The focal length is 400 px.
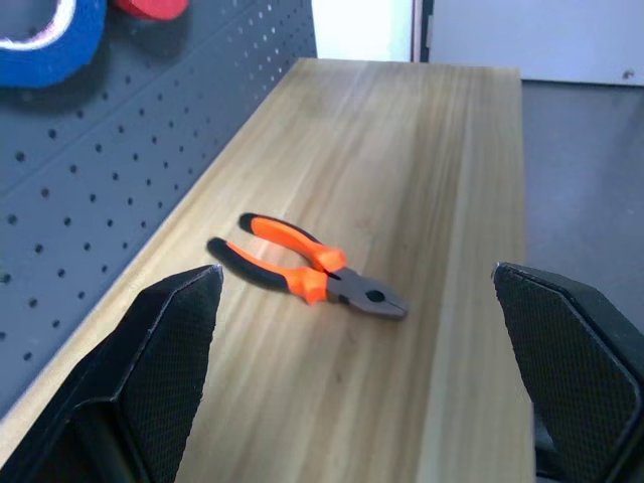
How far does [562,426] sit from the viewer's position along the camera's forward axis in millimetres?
70

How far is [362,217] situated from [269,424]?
0.565 ft

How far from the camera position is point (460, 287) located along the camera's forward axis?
0.880ft

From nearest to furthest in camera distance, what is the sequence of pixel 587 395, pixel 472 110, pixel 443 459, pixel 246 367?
pixel 587 395, pixel 443 459, pixel 246 367, pixel 472 110

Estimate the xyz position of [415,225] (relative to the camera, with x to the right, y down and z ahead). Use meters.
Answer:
(0.074, -0.015, 0.311)

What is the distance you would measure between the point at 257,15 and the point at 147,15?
0.231m

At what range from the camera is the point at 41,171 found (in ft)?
0.789

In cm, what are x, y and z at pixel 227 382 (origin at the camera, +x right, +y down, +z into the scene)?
(-5.6, 8.4, 24.0)

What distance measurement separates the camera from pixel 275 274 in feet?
0.899

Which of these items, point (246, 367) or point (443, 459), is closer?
point (443, 459)

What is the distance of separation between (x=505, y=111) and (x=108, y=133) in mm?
373

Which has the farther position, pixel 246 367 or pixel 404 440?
pixel 246 367

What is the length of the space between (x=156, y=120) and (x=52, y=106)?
9.6 centimetres

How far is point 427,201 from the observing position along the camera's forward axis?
32.9 cm

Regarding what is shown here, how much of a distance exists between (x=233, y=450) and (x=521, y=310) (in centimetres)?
18.3

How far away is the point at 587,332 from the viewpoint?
66 mm

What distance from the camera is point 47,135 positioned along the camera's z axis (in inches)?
9.45

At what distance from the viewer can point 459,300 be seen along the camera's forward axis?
26.1 cm

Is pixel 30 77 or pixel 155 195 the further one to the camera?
pixel 155 195

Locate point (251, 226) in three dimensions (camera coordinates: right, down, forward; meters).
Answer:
(-0.056, -0.014, 0.320)

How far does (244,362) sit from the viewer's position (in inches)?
9.77

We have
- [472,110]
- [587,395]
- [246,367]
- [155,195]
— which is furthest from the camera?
[472,110]

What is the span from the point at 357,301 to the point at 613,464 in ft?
0.641
